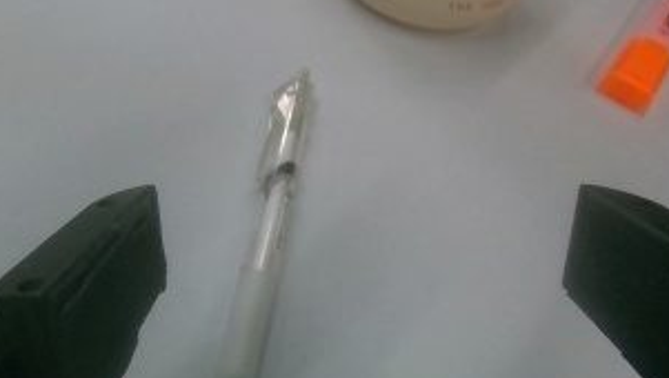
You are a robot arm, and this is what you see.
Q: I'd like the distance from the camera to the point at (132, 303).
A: 0.079 m, roughly.
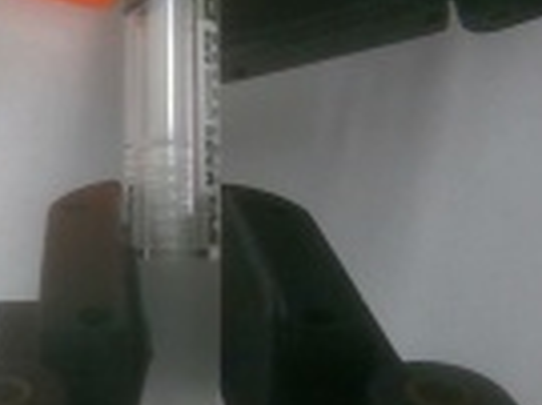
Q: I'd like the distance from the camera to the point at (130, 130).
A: 0.088 m, roughly.
